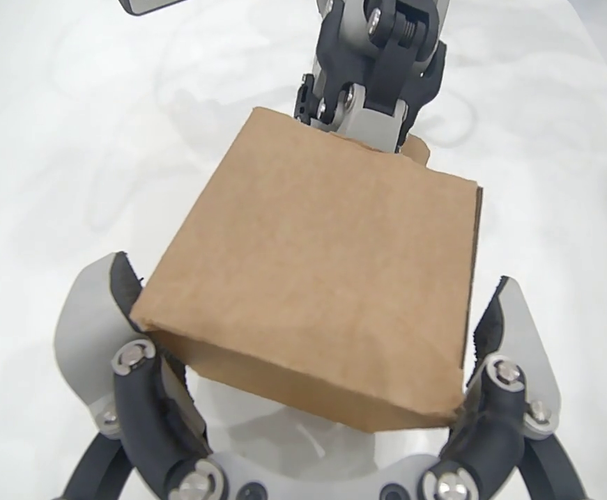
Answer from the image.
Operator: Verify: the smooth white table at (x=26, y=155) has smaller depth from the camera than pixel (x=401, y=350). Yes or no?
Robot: No.
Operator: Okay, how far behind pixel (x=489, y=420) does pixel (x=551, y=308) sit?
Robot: 111 millimetres.
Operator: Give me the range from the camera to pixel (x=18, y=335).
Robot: 148 millimetres.
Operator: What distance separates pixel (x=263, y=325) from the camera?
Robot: 81 millimetres.
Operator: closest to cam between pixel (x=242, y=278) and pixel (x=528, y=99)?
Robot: Pixel (x=242, y=278).
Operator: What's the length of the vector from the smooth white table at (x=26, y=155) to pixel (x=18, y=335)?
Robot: 109 millimetres.
